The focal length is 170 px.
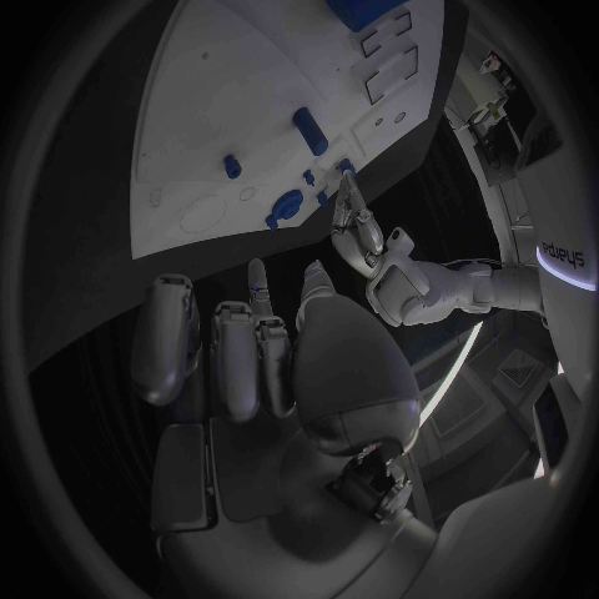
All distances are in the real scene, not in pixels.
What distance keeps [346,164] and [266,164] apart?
0.517 ft

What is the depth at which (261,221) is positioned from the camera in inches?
11.77

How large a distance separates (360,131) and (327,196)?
0.186m

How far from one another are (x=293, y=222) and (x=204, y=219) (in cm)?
25.6

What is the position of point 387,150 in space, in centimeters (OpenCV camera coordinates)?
(20.6, -26.7, 28.5)

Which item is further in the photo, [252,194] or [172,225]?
[252,194]

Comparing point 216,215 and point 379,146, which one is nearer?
point 216,215

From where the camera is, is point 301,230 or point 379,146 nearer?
point 379,146

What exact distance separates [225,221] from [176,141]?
0.498ft

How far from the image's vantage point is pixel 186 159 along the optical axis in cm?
9.4

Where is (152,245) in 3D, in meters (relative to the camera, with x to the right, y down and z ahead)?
(-0.177, -0.053, 0.157)

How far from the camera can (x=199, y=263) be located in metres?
0.291

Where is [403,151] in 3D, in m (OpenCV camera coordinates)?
(0.286, -0.313, 0.322)

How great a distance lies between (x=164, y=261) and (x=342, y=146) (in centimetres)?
30.3

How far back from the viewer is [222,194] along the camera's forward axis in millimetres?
174

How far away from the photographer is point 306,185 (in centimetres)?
27.2

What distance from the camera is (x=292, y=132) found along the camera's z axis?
5.27 inches

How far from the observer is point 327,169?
0.241 meters

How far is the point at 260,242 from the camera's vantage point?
0.400 m

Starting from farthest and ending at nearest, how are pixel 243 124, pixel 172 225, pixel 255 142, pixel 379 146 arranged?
pixel 379 146 → pixel 172 225 → pixel 255 142 → pixel 243 124

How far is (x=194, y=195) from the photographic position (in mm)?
146

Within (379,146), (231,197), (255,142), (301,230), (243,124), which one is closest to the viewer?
(243,124)

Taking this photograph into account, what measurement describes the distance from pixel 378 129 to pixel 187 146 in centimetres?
26.5
